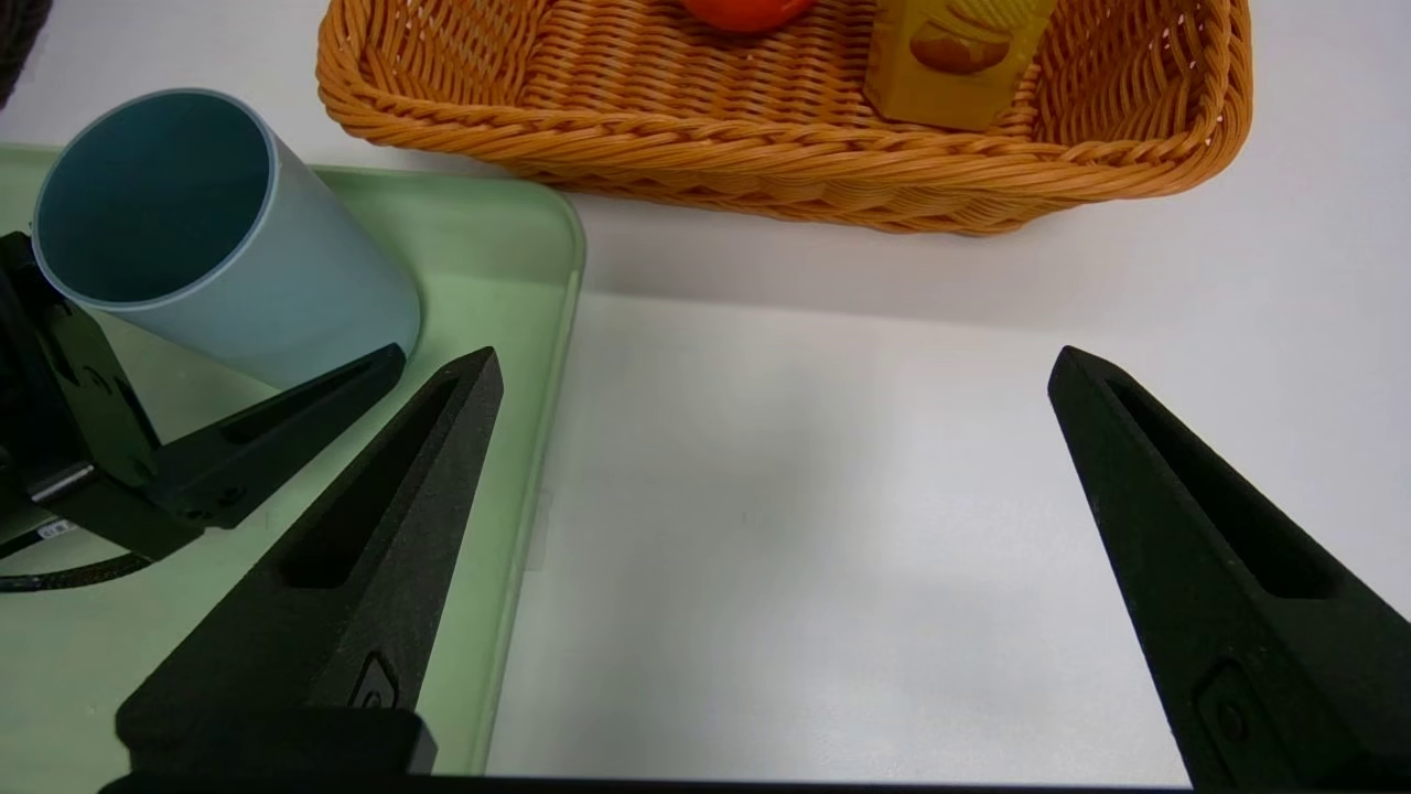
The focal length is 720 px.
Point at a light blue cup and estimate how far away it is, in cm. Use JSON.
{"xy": [198, 238], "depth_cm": 24.6}
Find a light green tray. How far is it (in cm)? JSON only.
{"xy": [482, 233], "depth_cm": 31.3}
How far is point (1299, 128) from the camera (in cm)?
30.6
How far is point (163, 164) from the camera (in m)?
0.23
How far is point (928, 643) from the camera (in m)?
0.25
